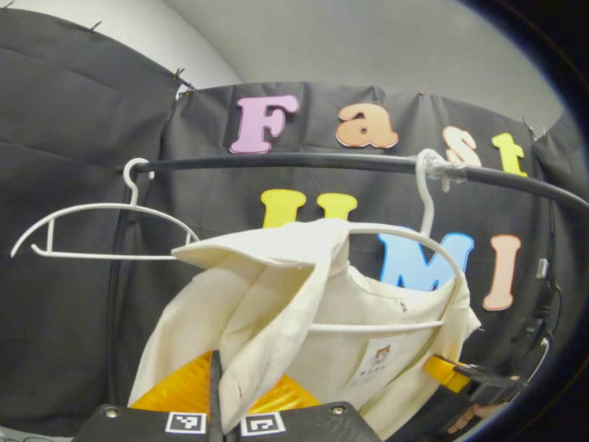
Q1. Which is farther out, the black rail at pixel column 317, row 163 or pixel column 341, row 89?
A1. Pixel column 341, row 89.

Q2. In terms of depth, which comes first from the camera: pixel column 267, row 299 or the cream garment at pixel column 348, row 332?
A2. Pixel column 267, row 299.

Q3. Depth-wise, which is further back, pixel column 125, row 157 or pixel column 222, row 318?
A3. Pixel column 125, row 157.

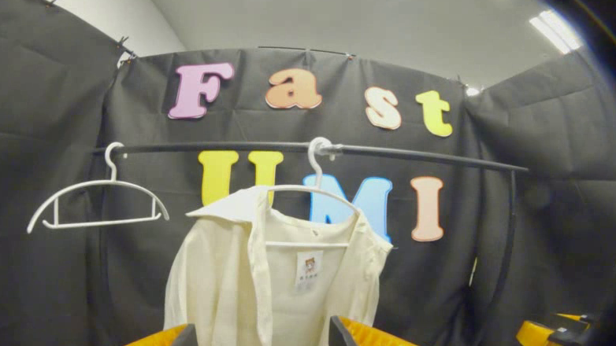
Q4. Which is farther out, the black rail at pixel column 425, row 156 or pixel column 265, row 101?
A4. Pixel column 265, row 101.

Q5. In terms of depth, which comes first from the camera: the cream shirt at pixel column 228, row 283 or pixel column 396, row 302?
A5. The cream shirt at pixel column 228, row 283.

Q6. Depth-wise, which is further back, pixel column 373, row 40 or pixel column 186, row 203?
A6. Pixel column 373, row 40.

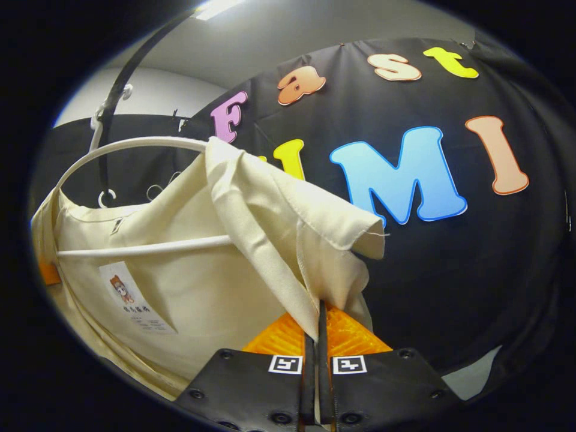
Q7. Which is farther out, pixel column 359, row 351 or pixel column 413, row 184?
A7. Pixel column 413, row 184.

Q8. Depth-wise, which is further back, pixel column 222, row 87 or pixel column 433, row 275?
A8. Pixel column 222, row 87.

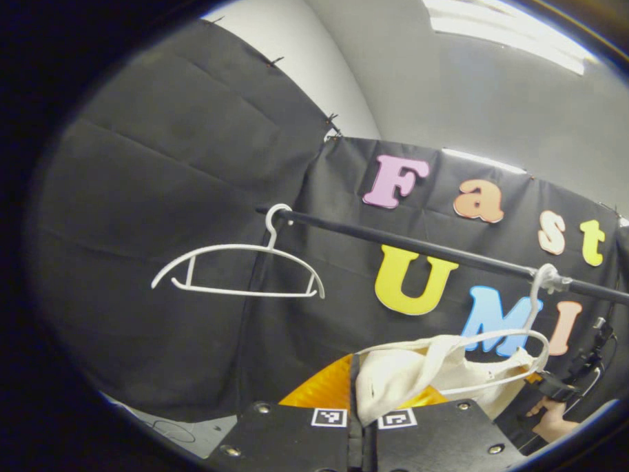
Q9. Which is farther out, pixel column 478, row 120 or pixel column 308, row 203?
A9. Pixel column 478, row 120.

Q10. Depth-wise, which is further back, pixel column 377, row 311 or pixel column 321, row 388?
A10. Pixel column 377, row 311.

